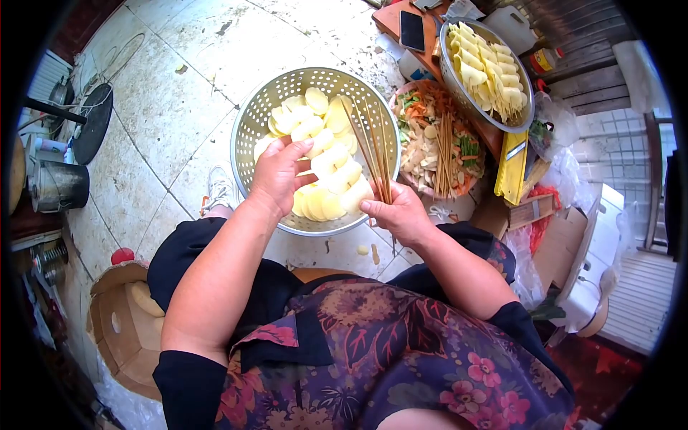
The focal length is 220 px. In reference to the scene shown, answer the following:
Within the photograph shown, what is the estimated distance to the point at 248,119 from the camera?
36.7cm

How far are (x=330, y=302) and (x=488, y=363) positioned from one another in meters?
0.208

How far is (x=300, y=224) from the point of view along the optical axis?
434 mm

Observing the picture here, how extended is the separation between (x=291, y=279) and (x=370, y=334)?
270mm

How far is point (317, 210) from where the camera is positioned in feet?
1.472

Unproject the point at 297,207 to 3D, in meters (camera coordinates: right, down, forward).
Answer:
(-0.101, 0.003, 0.450)

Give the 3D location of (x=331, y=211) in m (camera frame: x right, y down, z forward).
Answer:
(-0.031, 0.010, 0.458)

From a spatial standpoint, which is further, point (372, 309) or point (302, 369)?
point (372, 309)

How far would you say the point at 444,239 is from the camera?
30.5 centimetres

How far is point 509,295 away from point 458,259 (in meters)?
0.121

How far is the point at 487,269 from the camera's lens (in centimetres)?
28.7

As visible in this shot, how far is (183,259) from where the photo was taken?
8.86 inches

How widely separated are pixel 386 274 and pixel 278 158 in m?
0.662

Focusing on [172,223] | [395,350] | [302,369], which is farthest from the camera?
[172,223]

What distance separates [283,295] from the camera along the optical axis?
382mm

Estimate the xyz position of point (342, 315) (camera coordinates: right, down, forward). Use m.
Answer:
(-0.005, 0.132, 0.244)

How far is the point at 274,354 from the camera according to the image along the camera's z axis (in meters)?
0.176

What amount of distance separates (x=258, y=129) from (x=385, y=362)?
455 millimetres

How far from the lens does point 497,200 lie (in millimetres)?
715

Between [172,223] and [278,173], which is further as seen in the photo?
[172,223]

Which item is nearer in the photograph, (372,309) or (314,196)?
(372,309)

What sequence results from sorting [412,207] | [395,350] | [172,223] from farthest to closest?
1. [172,223]
2. [412,207]
3. [395,350]

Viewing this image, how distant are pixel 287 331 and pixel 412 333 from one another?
5.40 inches
